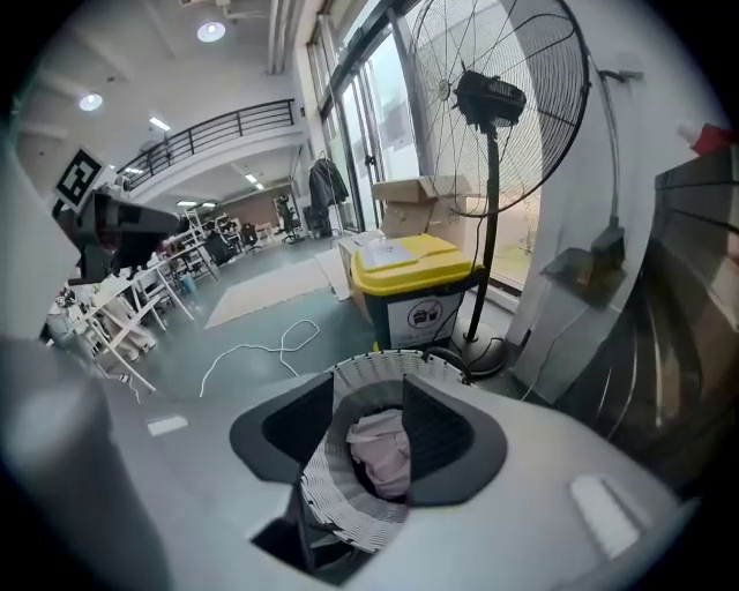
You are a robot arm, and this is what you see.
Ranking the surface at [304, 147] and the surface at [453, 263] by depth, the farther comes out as the surface at [304, 147].
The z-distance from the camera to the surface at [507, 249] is 0.98 m.
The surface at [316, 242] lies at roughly 3.40 m from the camera.
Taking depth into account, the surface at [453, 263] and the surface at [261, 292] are 1.92 m apart.
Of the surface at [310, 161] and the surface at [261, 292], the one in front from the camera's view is the surface at [261, 292].
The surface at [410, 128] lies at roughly 1.18 m from the camera.
